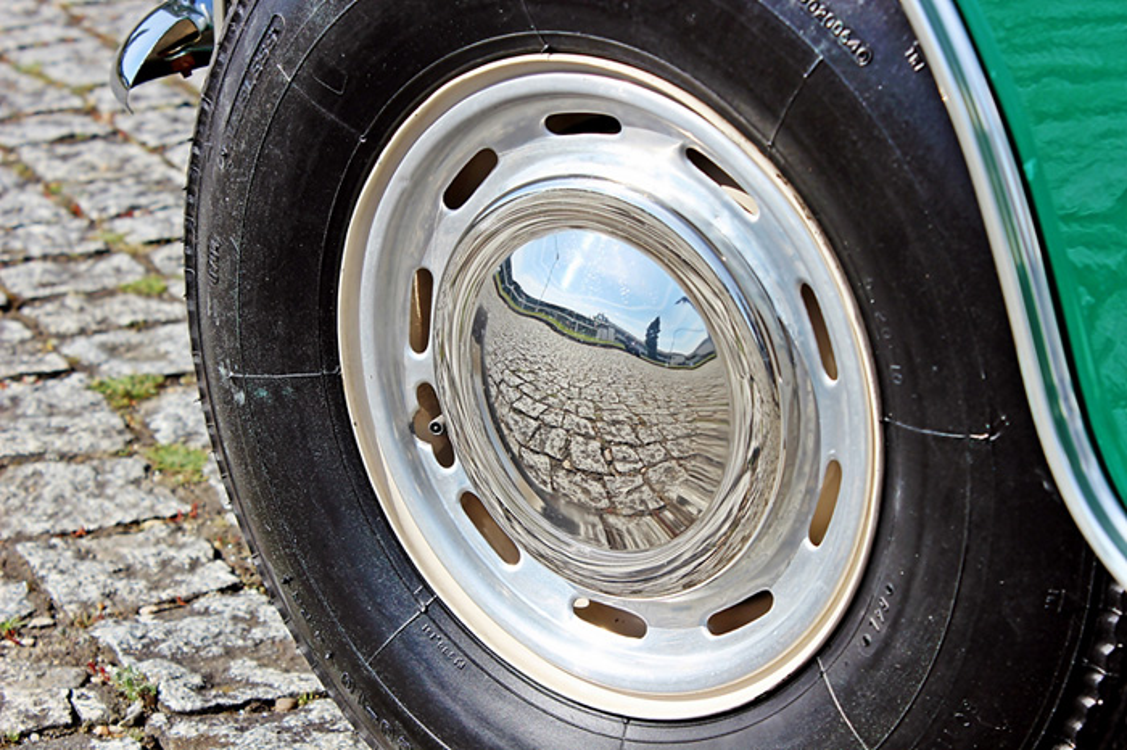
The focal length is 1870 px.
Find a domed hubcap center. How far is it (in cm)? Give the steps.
Position in the image: (602, 391)
Edges: (544, 237), (660, 543)
Size in the image = √((660 − 544)² + (543 − 237)²) = 327 px
Real size ≈ 18.6 cm
Depth = focal length × real size ÷ size in the image = 1870 × 18.6 ÷ 327 = 106.4 cm
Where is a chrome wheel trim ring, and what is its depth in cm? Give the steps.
Position in the image: (696, 263)
Edges: (488, 65), (739, 702)
Size in the image = √((739 − 488)² + (702 − 65)²) = 685 px
Real size ≈ 39.0 cm
Depth = focal length × real size ÷ size in the image = 1870 × 39.0 ÷ 685 = 106.5 cm
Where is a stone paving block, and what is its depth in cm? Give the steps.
Position in the image: (213, 652)
Edges: (92, 634), (308, 667)
Size in the image = √((308 − 92)² + (667 − 634)²) = 219 px
Real size ≈ 16.3 cm
Depth = focal length × real size ÷ size in the image = 1870 × 16.3 ÷ 219 = 139.2 cm
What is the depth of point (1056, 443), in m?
0.881
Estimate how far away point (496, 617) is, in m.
1.167
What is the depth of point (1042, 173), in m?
0.878
